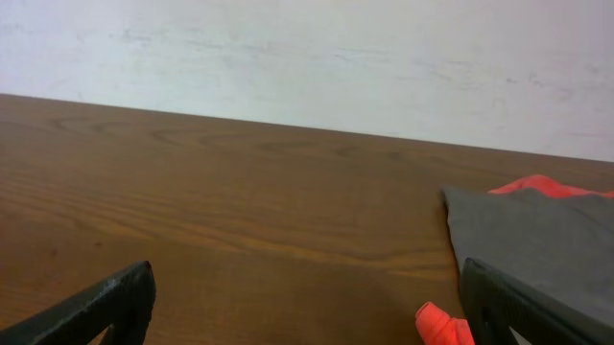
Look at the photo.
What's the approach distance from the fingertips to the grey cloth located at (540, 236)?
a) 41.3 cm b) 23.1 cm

b

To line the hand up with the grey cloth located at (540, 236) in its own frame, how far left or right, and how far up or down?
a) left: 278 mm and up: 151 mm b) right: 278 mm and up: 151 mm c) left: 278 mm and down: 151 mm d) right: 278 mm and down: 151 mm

d

